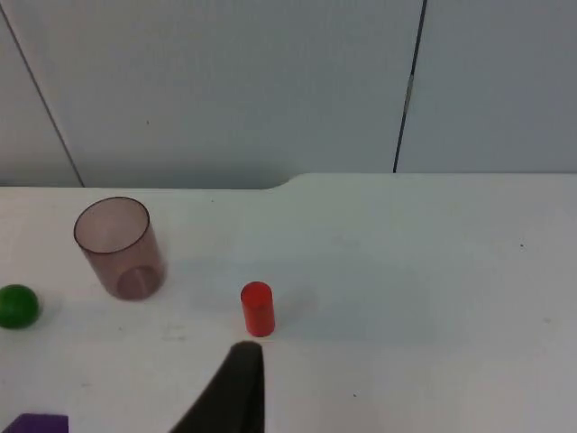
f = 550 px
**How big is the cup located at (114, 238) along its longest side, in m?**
It measures roughly 0.110 meters.

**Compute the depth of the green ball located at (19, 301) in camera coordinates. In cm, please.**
I'd estimate 54.2 centimeters.

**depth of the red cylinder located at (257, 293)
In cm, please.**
The camera is 50.9 centimeters from the red cylinder located at (257, 293).

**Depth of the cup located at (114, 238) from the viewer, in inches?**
Somewhere near 22.0 inches.

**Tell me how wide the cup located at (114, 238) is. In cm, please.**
Probably around 6.7 centimeters.

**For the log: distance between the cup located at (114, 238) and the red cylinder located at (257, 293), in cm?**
About 16.4 centimeters.

